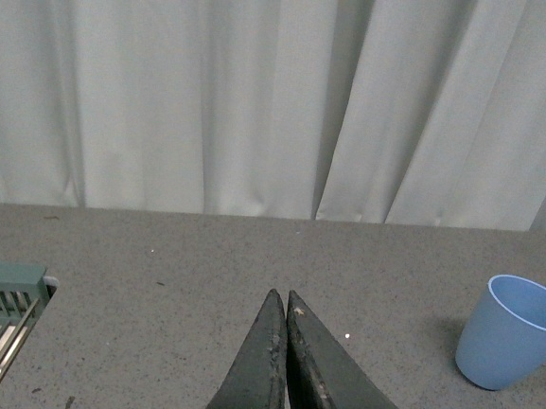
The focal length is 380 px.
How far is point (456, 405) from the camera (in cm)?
38.5
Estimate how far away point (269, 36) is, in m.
0.526
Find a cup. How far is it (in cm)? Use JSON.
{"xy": [501, 350], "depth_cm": 36.2}
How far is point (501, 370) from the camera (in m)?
0.373
